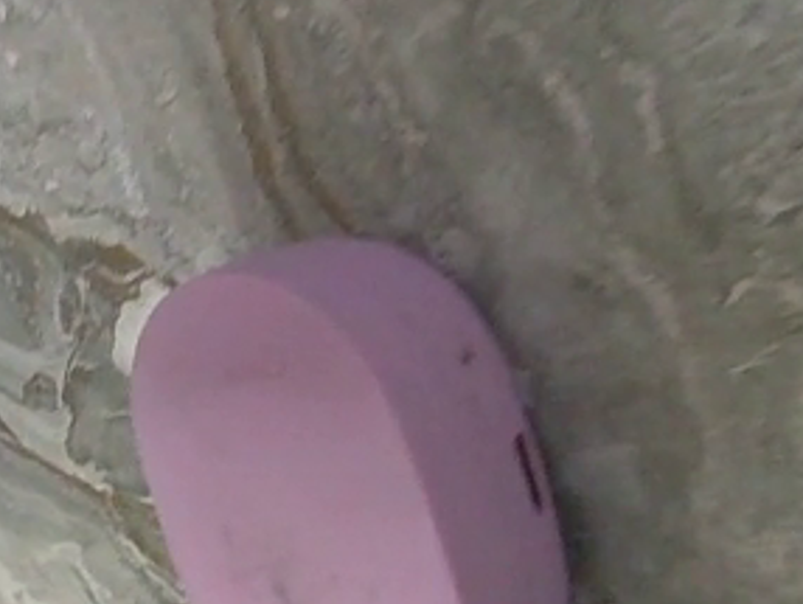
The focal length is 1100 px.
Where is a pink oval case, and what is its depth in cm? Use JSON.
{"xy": [329, 419], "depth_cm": 10.2}
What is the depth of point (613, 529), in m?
0.12
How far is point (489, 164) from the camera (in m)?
0.11
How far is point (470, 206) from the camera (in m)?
0.12
